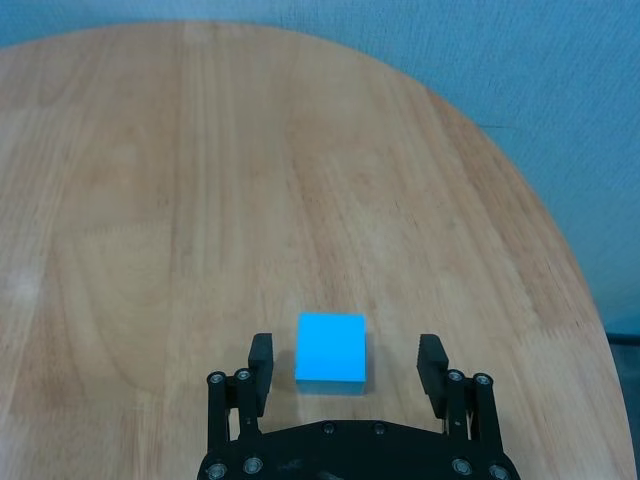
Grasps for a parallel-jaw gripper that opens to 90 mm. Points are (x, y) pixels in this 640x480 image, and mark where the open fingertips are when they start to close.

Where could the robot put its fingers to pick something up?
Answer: [[277, 360], [385, 362]]

